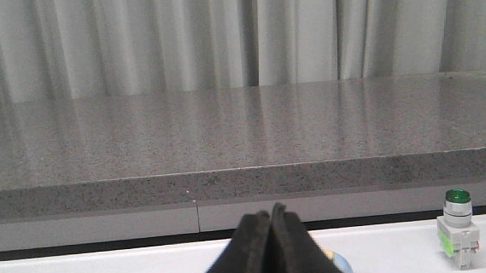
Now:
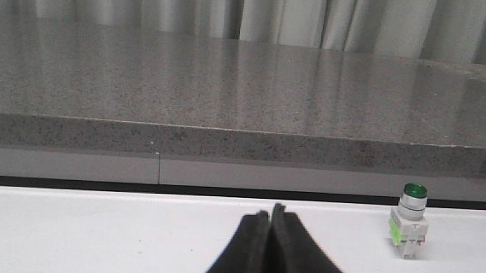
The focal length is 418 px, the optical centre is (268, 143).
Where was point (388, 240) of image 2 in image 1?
[441, 253]
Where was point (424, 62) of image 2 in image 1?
[445, 74]
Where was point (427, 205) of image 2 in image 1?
[475, 211]
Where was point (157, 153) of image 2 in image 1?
[194, 201]
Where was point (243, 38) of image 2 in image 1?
[262, 84]
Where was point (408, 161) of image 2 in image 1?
[446, 170]
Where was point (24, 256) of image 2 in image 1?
out of view
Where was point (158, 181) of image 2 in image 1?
[199, 229]
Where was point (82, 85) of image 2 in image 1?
[117, 150]
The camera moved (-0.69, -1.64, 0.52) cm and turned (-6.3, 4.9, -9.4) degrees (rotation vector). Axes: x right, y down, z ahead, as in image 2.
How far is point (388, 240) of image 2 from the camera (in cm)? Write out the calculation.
Match in image 1: (441, 253)
Lens distortion: small
Corrected for the turn = (441, 253) rotated by (6.3, -4.9, 9.4) degrees = (382, 225)
Parallax in y = 225 − 240 = -15 px
Pixels from centre = 225 − 143 = 82 px
Depth = (focal length × move down − pixels from centre × move ahead) / parallax = (418 × (-1.64) − 82 × 0.52) / (-15) = (-685.52 − 42.64) / (-15) = -728.16 / (-15) = 48.5 cm
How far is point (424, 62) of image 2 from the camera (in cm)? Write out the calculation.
Match in image 1: (445, 74)
Lens distortion: small
Corrected for the turn = (445, 74) rotated by (6.3, -4.9, 9.4) degrees = (420, 56)
Parallax in y = 56 − 62 = -6 px, too small to triangulate
Depth by eye ≈ 103.2 cm
